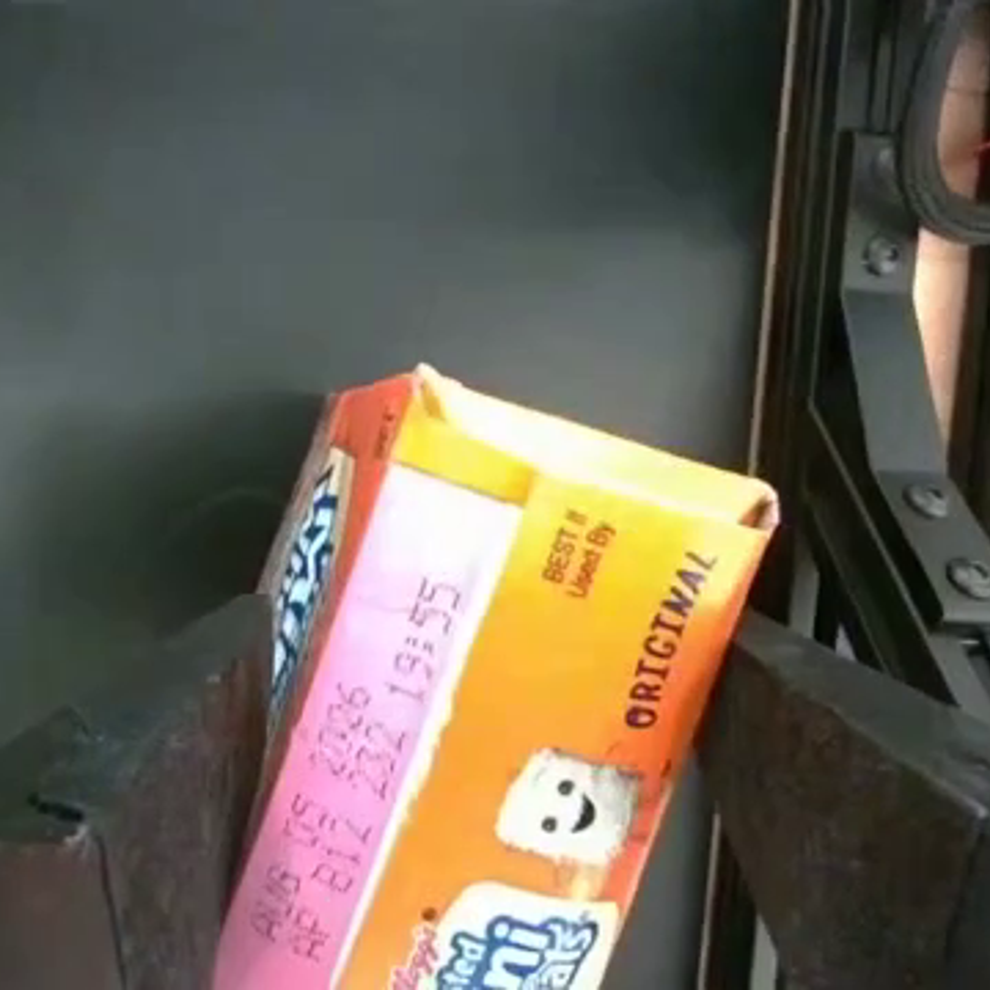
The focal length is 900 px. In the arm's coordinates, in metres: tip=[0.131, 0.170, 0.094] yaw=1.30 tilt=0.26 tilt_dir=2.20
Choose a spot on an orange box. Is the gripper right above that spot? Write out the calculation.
Orange box: at (485, 730)
Where the gripper would land: (497, 640)
Error right in the image ≈ -0.007 m
Error up in the image ≈ -0.002 m
Image right, in the arm's axes = (cos(yaw), sin(yaw)) = (cos(1.30), sin(1.30)) = (0.267, 0.964)
Image up, in the arm's axes = (-sin(yaw), cos(yaw)) = (-0.964, 0.267)
Move = error right × image right + error up × image up = -0.007 × (0.267, 0.964) + (-0.002) × (-0.964, 0.267) = (0.000, -0.007) m
Target = tip + move = (0.131, 0.170) + (0.000, -0.007) = (0.131, 0.163) m
Length of the move = √(0.000² + (-0.007)²) = 0.007 m
Lined up (within 0.02 m)? 0.007 < 0.02, so yes
